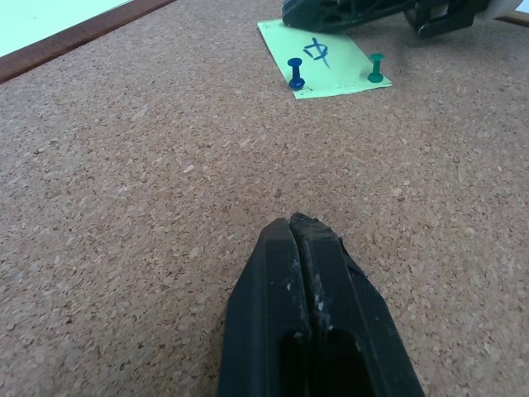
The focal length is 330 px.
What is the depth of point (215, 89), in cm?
15.6
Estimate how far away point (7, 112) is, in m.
0.140
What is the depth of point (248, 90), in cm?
15.6
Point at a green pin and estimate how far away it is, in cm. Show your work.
Position in the image: (376, 67)
Edge pixels: (375, 53), (375, 83)
Size in pixels = 83 − 53 = 30 px
Physical size ≈ 1.4 cm
Distance from the camera = focal length × physical size ÷ size in pixels = 330 × 1.4 ÷ 30 = 15.4 cm
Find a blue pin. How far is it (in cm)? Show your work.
Position in the image: (294, 74)
Edge pixels: (295, 58), (297, 90)
Size in pixels = √((297 − 295)² + (90 − 58)²) = 32 px
Physical size ≈ 1.5 cm
Distance from the camera = focal length × physical size ÷ size in pixels = 330 × 1.5 ÷ 32 = 15.5 cm
